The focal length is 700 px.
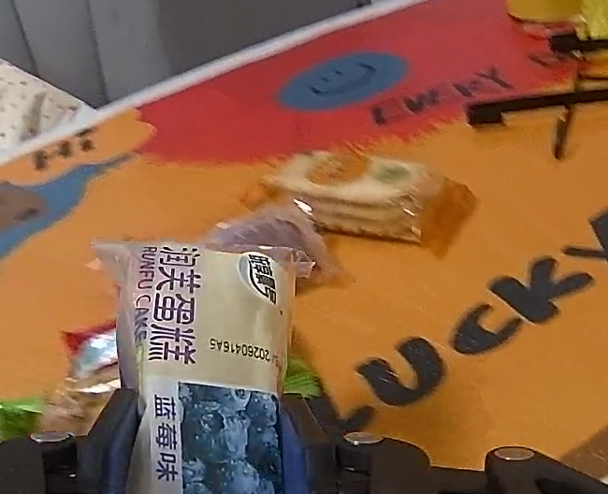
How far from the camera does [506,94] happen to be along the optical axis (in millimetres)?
408

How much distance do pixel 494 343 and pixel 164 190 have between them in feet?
0.773

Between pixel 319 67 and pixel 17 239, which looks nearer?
pixel 17 239

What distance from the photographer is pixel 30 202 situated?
1.506 feet

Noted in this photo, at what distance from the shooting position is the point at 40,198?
0.459m

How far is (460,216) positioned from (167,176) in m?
0.195

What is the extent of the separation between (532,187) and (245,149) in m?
0.185

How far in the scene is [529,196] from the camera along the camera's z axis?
0.319 m

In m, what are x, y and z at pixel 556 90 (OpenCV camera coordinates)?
(0.154, -0.093, 0.397)

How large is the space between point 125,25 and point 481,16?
603 millimetres

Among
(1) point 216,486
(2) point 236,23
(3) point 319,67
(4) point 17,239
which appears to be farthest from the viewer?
(2) point 236,23

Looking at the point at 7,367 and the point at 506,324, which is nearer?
the point at 506,324

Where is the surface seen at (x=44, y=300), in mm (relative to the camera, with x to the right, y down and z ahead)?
(-137, 29, 353)

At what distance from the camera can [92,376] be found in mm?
269

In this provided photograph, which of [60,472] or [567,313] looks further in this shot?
[567,313]

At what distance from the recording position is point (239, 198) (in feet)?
1.272

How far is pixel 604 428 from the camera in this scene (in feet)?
0.690

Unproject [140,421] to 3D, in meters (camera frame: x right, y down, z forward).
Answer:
(-0.029, 0.032, 0.124)

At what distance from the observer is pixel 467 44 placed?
481 mm

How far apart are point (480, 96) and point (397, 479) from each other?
0.358m

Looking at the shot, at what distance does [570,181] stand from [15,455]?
0.293 metres

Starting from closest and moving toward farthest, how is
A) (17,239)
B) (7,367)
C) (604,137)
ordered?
(7,367) < (604,137) < (17,239)

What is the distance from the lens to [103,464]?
0.100 metres
